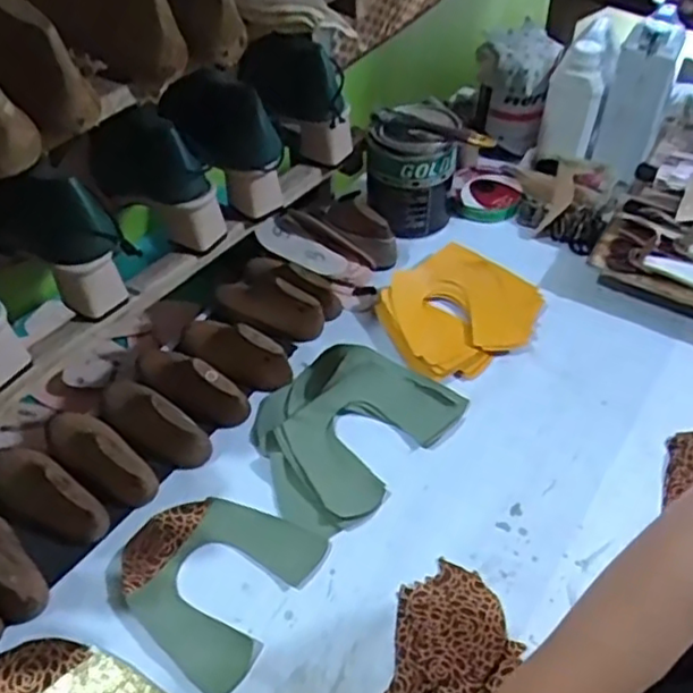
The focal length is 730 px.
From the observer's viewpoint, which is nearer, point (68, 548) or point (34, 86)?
point (34, 86)

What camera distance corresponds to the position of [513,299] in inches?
32.57

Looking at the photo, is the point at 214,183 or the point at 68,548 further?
the point at 214,183

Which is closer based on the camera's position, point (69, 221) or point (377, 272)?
point (69, 221)

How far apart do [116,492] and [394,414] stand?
27.4 centimetres

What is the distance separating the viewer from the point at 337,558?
63.3 cm

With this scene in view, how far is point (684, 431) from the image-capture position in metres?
0.719

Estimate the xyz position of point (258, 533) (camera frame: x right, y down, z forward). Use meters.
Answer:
(-0.079, 0.168, 0.648)

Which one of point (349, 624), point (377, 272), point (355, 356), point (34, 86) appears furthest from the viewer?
point (377, 272)

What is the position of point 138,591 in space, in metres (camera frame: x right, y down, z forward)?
(-0.174, 0.206, 0.608)

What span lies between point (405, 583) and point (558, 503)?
0.552 feet

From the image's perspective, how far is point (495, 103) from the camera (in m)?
0.999

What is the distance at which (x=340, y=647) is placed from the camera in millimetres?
578

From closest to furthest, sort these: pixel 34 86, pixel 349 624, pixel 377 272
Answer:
pixel 34 86
pixel 349 624
pixel 377 272

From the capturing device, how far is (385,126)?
0.869 meters

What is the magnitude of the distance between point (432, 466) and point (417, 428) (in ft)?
0.151

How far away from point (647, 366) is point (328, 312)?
35.6cm

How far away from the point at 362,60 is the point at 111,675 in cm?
114.6

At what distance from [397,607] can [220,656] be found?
0.148 m

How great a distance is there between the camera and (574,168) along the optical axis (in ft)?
3.155

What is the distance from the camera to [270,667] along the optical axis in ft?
1.875

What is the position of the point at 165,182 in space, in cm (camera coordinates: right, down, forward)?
(-17.5, -15.8, 71.0)

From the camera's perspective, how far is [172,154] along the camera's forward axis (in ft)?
2.252
